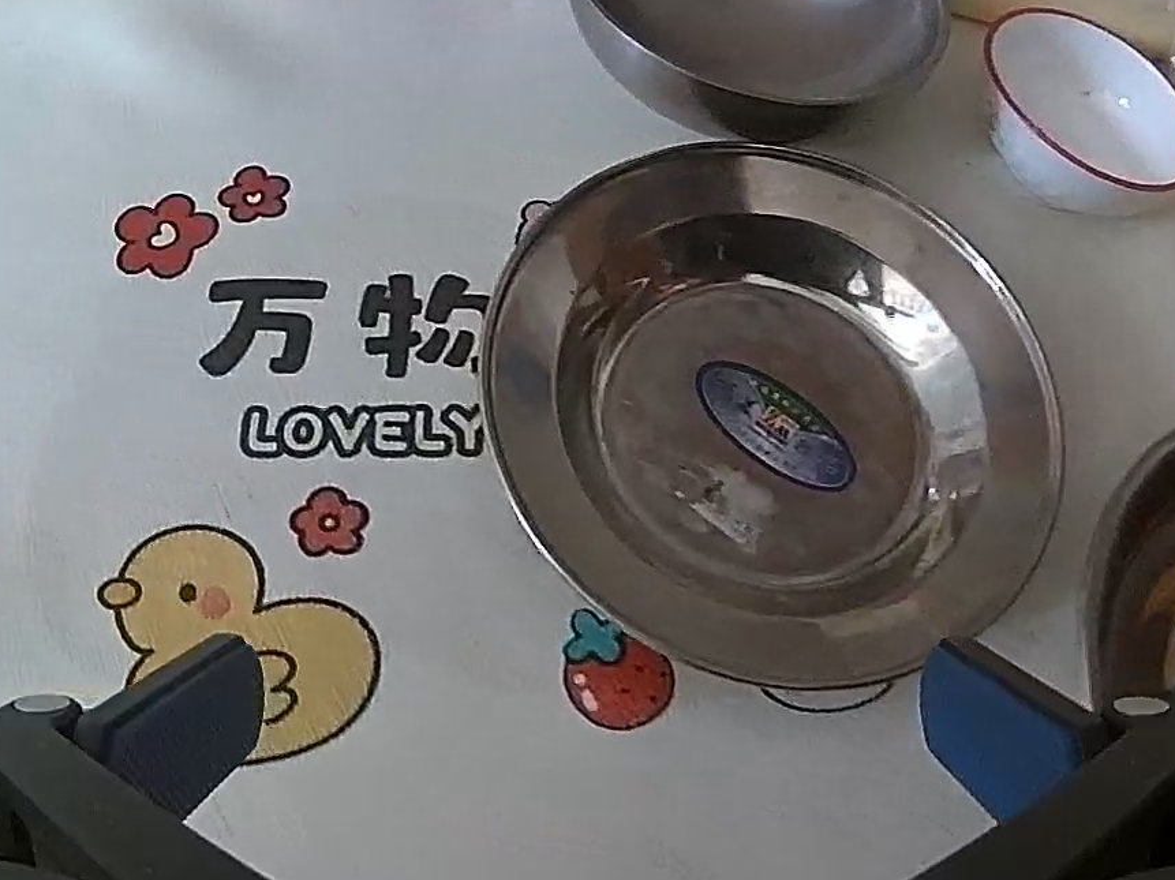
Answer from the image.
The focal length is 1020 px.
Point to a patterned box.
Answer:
no patterned box visible
